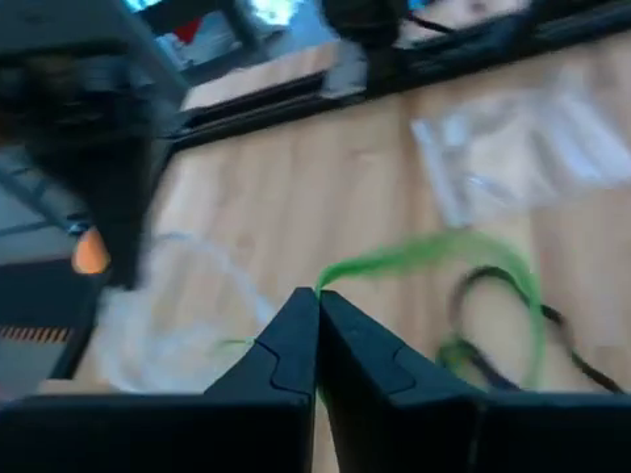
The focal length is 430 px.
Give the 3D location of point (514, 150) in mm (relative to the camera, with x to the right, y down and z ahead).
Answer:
(191, -83, 426)

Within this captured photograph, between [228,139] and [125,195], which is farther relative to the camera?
[228,139]

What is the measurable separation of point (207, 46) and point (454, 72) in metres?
2.327

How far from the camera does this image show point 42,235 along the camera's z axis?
2.504m

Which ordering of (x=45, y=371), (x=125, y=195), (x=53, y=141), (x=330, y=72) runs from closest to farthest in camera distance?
(x=53, y=141) < (x=125, y=195) < (x=330, y=72) < (x=45, y=371)

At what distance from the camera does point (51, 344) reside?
1.843m

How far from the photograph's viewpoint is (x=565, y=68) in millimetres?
460

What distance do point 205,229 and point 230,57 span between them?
2.016m

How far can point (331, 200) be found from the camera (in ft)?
1.610

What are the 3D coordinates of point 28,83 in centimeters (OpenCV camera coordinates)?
(-11.5, -6.1, 16.1)

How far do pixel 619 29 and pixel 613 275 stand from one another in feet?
0.934

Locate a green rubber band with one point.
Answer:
(435, 256)

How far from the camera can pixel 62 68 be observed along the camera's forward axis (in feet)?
0.503

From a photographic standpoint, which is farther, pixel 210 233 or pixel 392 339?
pixel 210 233

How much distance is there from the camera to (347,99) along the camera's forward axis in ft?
1.867

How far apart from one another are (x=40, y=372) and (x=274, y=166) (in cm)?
179.7

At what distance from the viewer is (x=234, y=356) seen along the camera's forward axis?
41.7 centimetres

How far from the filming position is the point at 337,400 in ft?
0.273
